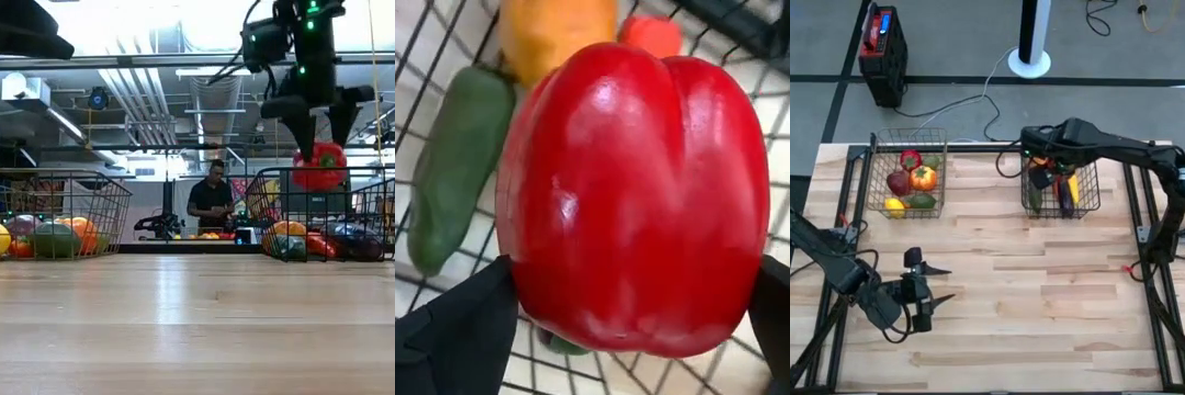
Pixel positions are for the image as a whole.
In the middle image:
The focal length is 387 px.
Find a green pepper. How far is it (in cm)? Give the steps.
Position in the image: (454, 166)
Edges: (414, 265), (497, 67)
Apparent size = sqrt((497 - 414)^2 + (265 - 67)^2) = 215 px
Actual size: about 12.5 cm
Distance from the camera = focal length * actual size / apparent size = 387 * 12.5 / 215 = 22.5 cm
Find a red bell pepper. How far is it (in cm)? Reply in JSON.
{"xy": [635, 203], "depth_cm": 8.4}
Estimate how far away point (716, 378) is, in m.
0.319
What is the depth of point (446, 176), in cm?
21.3
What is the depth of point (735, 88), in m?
0.096
